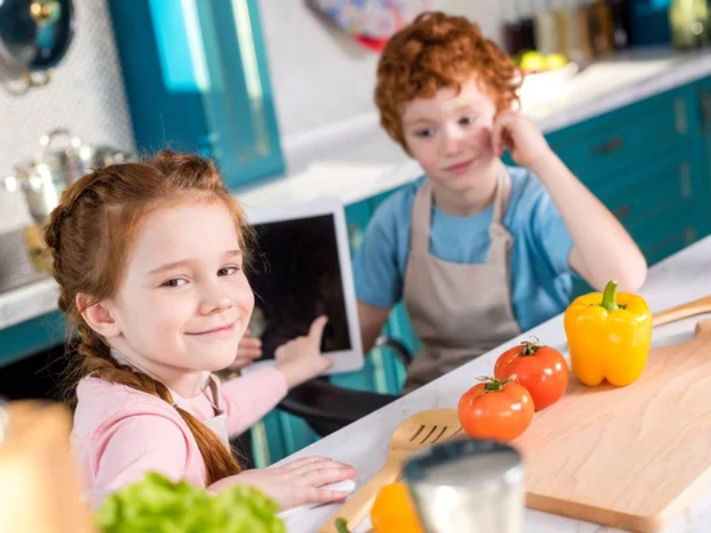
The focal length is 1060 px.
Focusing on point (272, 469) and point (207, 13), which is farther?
point (207, 13)

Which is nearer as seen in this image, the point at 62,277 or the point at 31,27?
the point at 62,277

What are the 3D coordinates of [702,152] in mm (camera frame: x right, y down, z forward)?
(1273, -419, 3915)

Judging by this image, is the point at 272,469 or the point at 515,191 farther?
the point at 515,191

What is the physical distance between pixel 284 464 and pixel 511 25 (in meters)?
3.30

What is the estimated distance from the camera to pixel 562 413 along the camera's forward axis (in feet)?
3.83

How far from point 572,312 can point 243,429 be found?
1.60 ft

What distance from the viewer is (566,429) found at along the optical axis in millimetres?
1121

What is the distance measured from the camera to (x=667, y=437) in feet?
3.47

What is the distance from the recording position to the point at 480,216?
1899 millimetres

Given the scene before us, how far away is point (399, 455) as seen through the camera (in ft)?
3.69

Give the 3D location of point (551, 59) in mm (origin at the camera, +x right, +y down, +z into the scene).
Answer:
(697, -737, 3782)

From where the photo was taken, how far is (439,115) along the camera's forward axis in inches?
71.5

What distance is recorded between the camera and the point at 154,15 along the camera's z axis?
107 inches

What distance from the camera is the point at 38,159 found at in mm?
2639

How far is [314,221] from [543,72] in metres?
2.13

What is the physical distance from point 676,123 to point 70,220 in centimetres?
296

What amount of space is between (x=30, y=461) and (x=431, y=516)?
0.24 m

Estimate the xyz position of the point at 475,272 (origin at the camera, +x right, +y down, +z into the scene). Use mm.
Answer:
(213, 11, 1884)

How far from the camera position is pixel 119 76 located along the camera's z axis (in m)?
2.87

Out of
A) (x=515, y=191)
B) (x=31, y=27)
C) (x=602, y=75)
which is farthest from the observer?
(x=602, y=75)

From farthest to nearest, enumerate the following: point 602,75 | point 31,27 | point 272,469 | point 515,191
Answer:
1. point 602,75
2. point 31,27
3. point 515,191
4. point 272,469

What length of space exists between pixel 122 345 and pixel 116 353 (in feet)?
0.07
